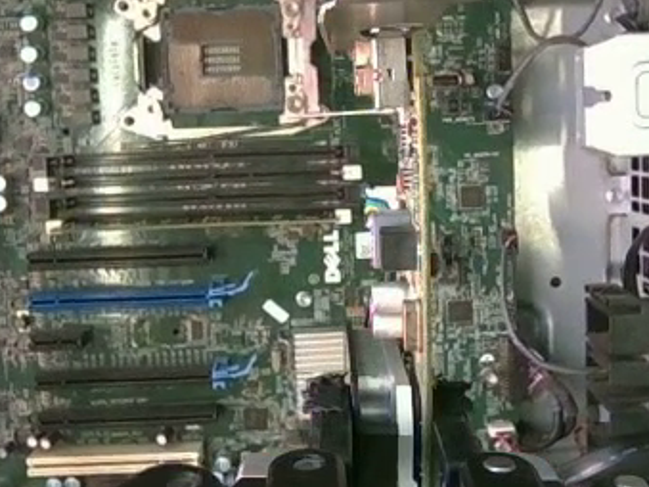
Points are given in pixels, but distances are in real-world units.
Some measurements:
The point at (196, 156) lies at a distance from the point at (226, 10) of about 7.3 cm.
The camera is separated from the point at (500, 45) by 36.6 cm.
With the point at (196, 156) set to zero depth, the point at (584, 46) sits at -8.2 cm.
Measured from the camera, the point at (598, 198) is 39.2 cm away.
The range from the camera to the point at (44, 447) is 39.1 cm.
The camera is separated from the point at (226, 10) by 36.2 cm.
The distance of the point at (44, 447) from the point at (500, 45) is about 30.5 cm.
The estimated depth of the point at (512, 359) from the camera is 38.8 cm.
